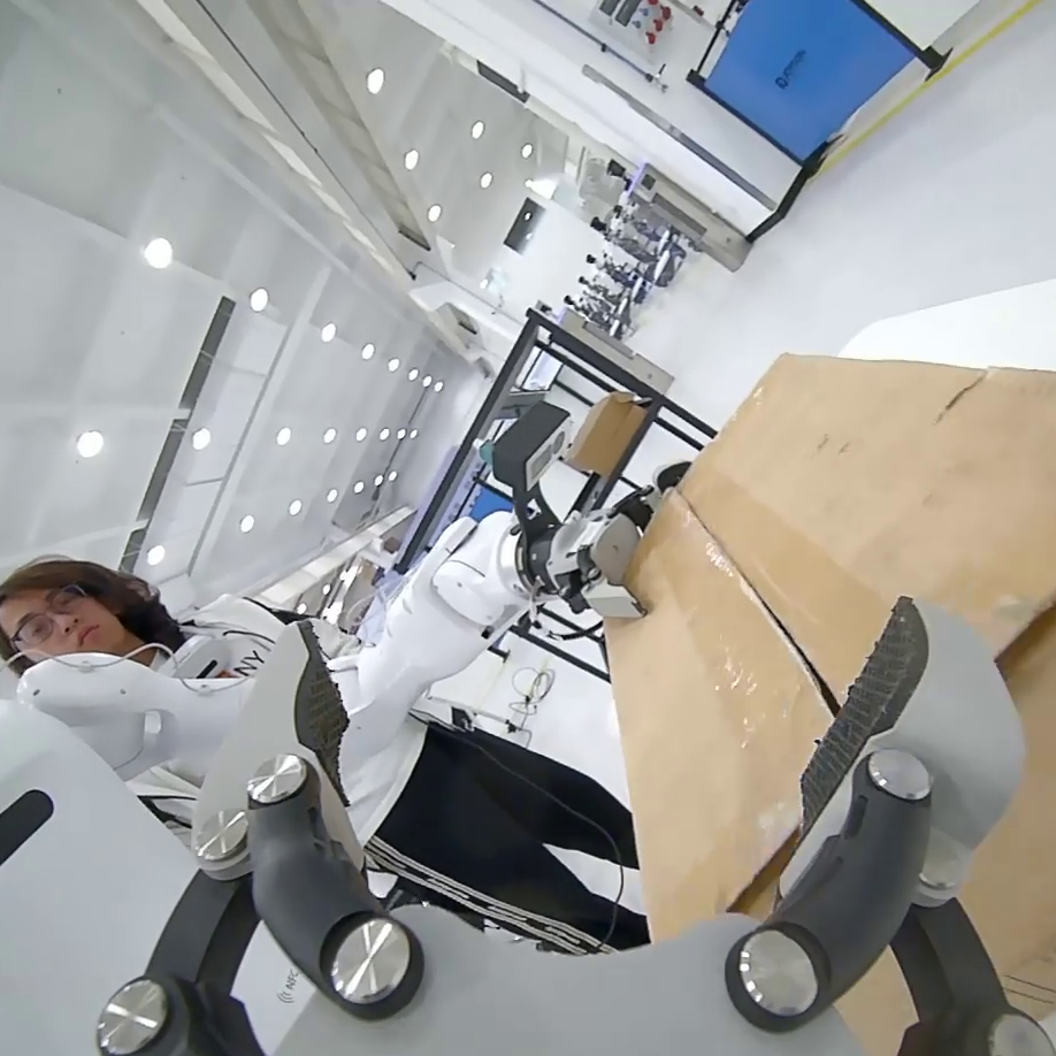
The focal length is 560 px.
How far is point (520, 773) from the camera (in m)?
1.047
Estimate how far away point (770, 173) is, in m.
3.857
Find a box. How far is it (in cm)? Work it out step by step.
Location: (616, 419)
Opposite edges: (582, 471), (631, 393)
Size in pixels = sqrt((631 - 582)^2 + (471 - 393)^2) = 92 px
Physical size: about 25.2 cm
Depth = focal length * physical size / size in pixels = 560 * 25.2 / 92 = 153.4 cm
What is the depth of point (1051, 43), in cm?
164.0
